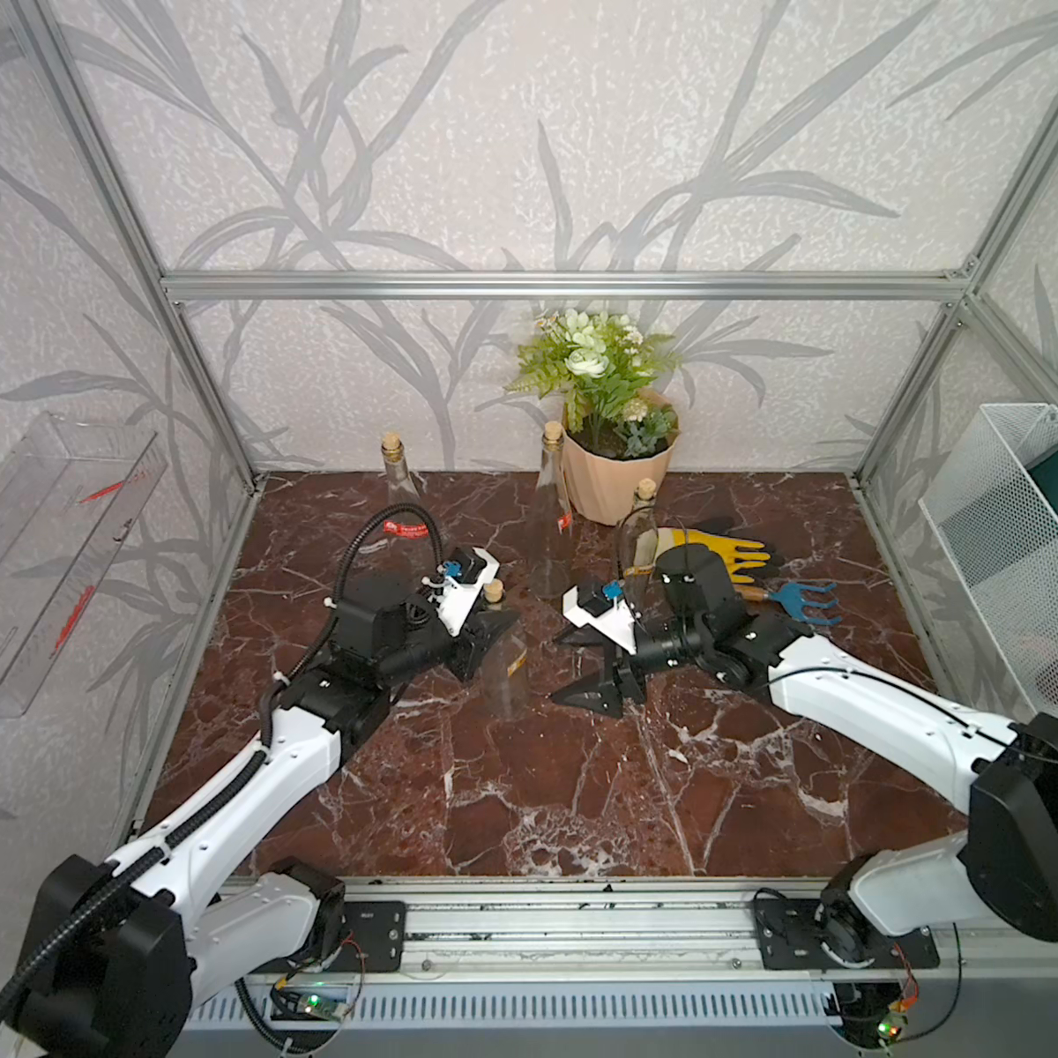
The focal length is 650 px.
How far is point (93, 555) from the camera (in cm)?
66.3
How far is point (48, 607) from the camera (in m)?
0.601
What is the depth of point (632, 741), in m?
0.907
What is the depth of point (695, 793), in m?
0.862
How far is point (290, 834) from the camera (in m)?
0.825
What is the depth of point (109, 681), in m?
0.879
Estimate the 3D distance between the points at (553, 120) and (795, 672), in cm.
71.7
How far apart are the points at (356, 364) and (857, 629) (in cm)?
91.9
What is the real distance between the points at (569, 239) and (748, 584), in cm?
60.4
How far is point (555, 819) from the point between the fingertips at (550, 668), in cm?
23.0
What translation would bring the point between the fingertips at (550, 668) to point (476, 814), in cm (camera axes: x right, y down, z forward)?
-9.3, 21.0, 9.5
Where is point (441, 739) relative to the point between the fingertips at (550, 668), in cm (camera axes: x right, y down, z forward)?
-14.8, 13.2, 15.6
